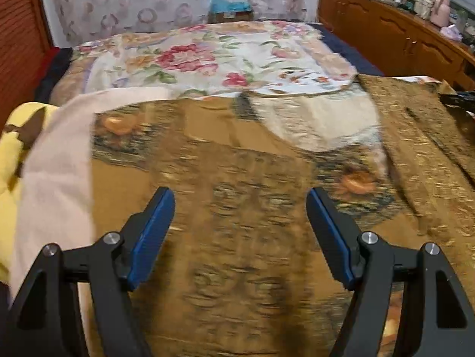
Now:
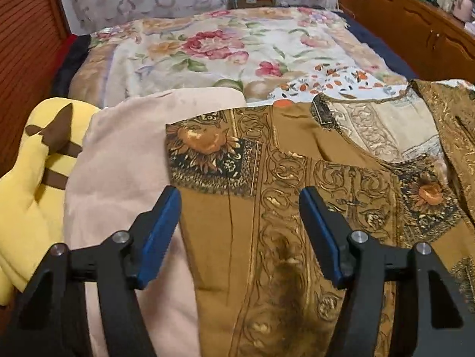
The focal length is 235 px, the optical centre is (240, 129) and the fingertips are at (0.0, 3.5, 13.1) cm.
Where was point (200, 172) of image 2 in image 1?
[110, 149]
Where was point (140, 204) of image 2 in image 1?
[72, 177]
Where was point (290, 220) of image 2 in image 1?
[180, 194]
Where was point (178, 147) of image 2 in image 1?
[97, 129]
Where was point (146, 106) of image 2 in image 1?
[88, 102]
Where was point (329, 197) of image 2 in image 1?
[228, 178]
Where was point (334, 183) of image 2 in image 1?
[236, 165]
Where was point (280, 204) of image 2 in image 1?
[174, 179]
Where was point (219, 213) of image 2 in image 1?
[119, 180]
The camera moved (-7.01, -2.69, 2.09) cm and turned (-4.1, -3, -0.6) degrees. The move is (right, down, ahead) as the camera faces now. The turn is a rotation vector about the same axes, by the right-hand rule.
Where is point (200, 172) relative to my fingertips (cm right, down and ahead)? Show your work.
Same point in image 1: (110, 149)
Lens distortion: too large to triangulate
Estimated depth ≈ 15.7 cm
Right of the camera = (x − centre x) × depth ÷ focal length = (200 − 240) × 15.7 ÷ 235 = -2.7 cm
Down from the camera = (y − centre y) × depth ÷ focal length = (172 − 129) × 15.7 ÷ 235 = 2.9 cm
Offset = (right, down, depth) − fingertips = (-2.7, 2.9, 15.7) − (0.0, 3.5, 13.1) = (-2.7, -0.6, 2.6) cm
Between the fingers? no
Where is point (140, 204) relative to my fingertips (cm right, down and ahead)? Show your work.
Same point in image 1: (72, 177)
Lens distortion: too large to triangulate
Estimated depth ≈ 15.4 cm
Right of the camera ≈ -7.3 cm
Down from the camera ≈ 5.5 cm
Offset = (right, down, depth) − fingertips = (-7.3, 5.5, 15.4) − (0.0, 3.5, 13.1) = (-7.3, 2.0, 2.3) cm
Between the fingers? no
